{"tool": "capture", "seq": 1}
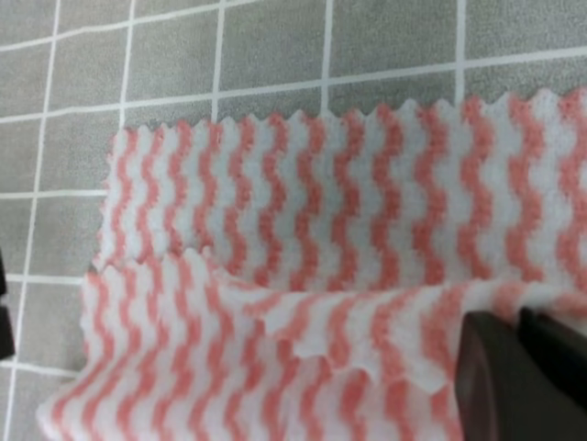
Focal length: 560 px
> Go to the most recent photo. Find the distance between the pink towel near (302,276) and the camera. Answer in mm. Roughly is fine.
194 mm
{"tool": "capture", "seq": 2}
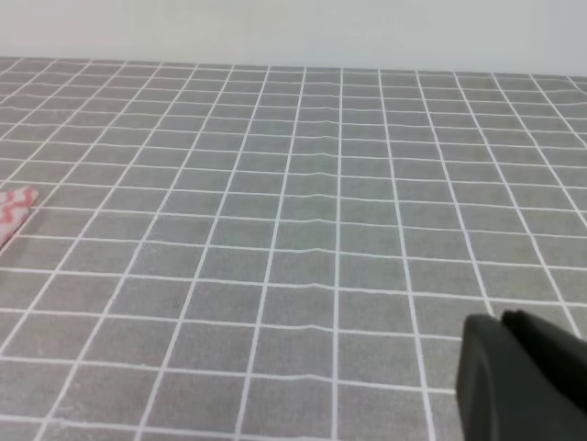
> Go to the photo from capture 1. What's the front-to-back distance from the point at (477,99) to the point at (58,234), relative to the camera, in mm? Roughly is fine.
70 mm
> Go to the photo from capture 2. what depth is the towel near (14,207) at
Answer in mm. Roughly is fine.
433 mm
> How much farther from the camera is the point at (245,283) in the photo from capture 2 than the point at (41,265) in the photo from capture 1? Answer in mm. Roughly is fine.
107 mm
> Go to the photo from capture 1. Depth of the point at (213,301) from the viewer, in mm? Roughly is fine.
197 mm
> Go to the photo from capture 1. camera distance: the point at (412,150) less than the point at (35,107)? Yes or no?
Yes
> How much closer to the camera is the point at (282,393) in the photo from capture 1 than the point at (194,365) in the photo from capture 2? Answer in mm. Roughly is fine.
136 mm
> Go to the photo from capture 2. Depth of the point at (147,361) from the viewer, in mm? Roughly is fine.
307 mm
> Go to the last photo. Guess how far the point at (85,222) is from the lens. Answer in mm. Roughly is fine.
419 mm
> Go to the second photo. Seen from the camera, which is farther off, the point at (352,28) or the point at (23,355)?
The point at (352,28)
